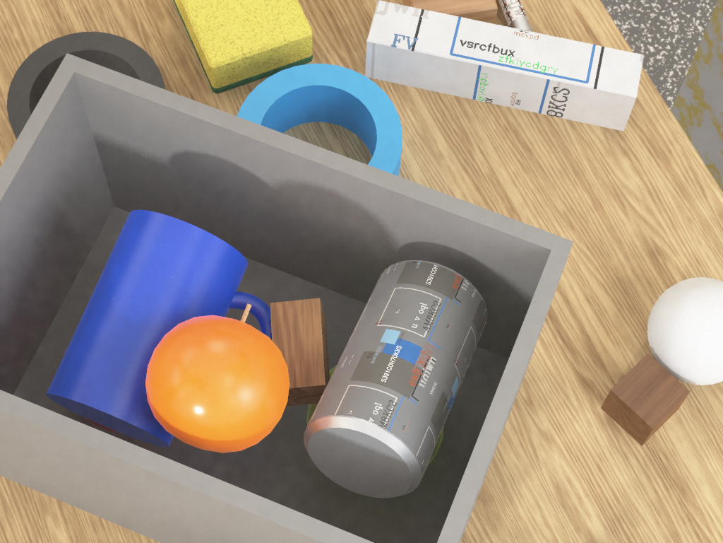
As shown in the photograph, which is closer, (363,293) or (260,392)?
(260,392)

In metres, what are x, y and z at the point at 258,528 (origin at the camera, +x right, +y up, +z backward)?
(-0.052, -0.130, -0.734)

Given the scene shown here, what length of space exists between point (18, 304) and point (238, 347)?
0.191 m

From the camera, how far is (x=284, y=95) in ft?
3.114

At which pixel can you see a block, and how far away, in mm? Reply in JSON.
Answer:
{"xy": [302, 347], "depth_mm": 791}

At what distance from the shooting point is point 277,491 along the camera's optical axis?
885 millimetres

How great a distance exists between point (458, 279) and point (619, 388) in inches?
5.79

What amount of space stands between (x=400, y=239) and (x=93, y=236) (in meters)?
0.225

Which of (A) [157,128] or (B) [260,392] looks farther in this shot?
(A) [157,128]

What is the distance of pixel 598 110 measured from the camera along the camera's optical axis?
3.214 feet

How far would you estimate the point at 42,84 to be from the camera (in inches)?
38.89

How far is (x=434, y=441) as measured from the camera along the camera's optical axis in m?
0.764

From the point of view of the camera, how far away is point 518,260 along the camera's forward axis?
0.797 meters

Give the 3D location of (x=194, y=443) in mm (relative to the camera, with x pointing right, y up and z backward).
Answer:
(-85, -87, -740)

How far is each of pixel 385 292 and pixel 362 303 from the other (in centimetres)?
13.7

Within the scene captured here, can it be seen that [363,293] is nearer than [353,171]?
No

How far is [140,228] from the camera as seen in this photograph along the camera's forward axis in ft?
2.621

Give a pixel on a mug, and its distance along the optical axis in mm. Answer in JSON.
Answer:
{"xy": [139, 312], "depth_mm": 780}

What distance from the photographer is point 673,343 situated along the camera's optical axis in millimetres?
878
